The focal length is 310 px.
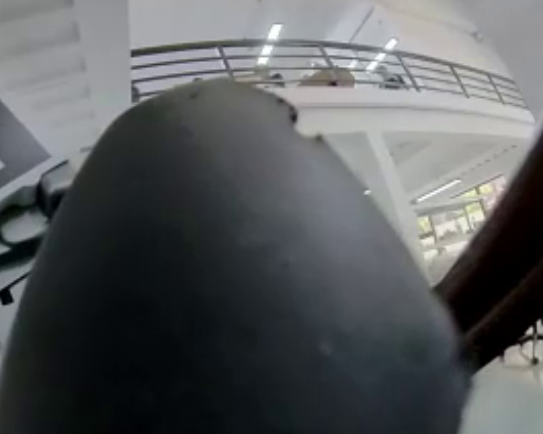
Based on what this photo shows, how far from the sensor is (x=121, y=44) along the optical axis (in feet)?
4.373

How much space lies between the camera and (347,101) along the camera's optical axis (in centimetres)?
323.9

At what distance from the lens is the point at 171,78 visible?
292.9cm

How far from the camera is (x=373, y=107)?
3388 millimetres

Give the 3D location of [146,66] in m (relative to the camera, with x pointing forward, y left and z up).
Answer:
(2.815, 1.090, 1.524)

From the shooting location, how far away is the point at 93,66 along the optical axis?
1469mm

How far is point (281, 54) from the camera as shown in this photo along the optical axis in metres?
3.599

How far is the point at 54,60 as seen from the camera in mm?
1392

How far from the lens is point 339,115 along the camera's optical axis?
3174mm

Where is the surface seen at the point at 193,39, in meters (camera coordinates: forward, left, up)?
(3.390, 0.729, 2.047)

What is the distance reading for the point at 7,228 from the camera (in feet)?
0.372
